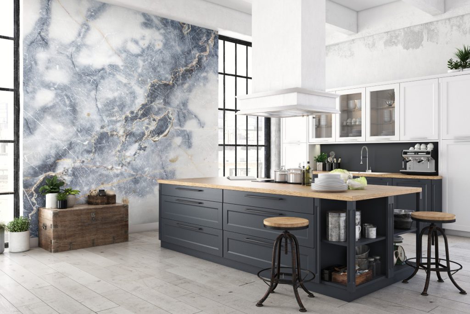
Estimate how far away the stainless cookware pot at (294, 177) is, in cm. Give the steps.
Edges: (294, 168), (294, 183)
Actual span ≈ 15.4 cm
Span in the image = 183 - 168 = 15 px
Focal length ≈ 410 px
Depth = focal length * actual span / span in the image = 410 * 15.4 / 15 = 420.9 cm
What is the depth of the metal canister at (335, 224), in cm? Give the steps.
Edges: (336, 211), (336, 241)
Actual span ≈ 23.9 cm
Span in the image = 241 - 211 = 30 px
Depth = focal length * actual span / span in the image = 410 * 23.9 / 30 = 326.6 cm
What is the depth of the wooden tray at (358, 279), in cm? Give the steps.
Edges: (331, 279), (372, 277)
Actual span ≈ 32.4 cm
Span in the image = sqrt((372 - 331)^2 + (279 - 277)^2) = 41 px
Depth = focal length * actual span / span in the image = 410 * 32.4 / 41 = 324.0 cm
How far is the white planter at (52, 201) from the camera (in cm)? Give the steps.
Edges: (51, 193), (51, 208)
Actual span ≈ 18.3 cm
Span in the image = 208 - 193 = 15 px
Depth = focal length * actual span / span in the image = 410 * 18.3 / 15 = 500.2 cm
